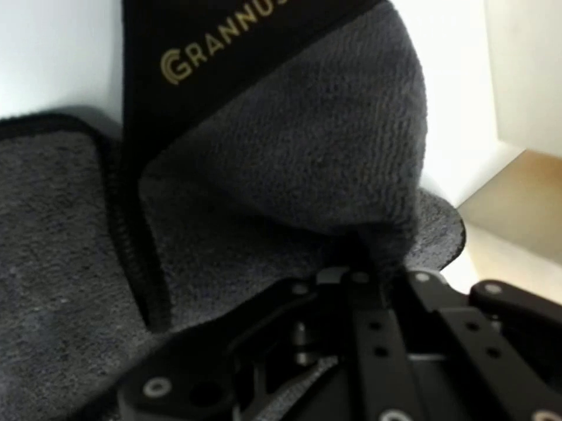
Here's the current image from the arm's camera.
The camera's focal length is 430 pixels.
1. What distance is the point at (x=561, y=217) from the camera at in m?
Approximately 0.201 meters
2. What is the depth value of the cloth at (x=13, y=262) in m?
Approximately 0.150 meters
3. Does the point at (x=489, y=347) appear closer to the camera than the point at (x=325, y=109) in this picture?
Yes
